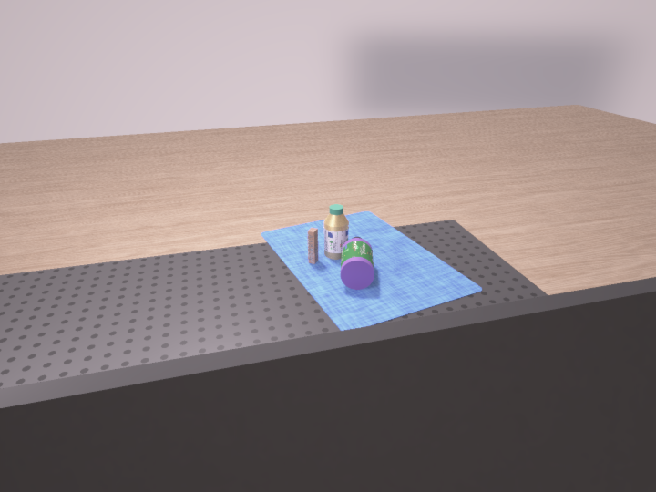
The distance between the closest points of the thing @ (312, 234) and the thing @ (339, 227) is 0.9 inches.
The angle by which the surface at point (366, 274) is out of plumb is 0 deg.
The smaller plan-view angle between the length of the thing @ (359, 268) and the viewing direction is 3 deg.
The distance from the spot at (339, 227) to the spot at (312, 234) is 2.3 inches.
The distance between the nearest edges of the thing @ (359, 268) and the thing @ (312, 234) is 2.1 inches.
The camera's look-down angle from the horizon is 27 deg.
